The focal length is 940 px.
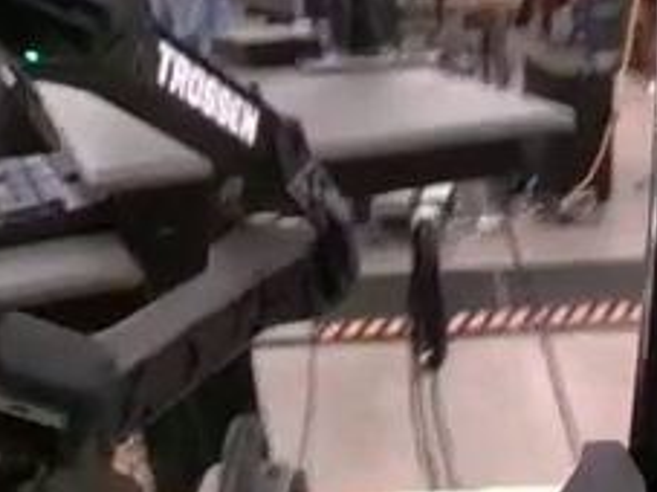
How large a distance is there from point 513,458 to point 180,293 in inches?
71.01

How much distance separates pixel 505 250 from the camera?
139.82 inches

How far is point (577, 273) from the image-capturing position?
10.825ft

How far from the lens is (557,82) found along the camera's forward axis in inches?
120.35

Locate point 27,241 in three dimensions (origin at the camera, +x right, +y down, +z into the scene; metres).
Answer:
(-0.255, 0.000, 0.895)

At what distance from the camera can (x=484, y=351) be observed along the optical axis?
276.7cm

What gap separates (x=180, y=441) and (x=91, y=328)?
14.2 centimetres

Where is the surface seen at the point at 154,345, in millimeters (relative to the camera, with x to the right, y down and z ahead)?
(-81, 50, 476)

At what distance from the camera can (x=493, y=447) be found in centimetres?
223.4

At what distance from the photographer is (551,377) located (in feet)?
8.385

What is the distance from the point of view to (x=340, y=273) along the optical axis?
0.594m

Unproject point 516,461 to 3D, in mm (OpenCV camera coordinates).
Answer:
(452, 518, 2164)

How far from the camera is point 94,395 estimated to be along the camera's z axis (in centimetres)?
34.0

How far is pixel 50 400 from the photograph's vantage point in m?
0.335
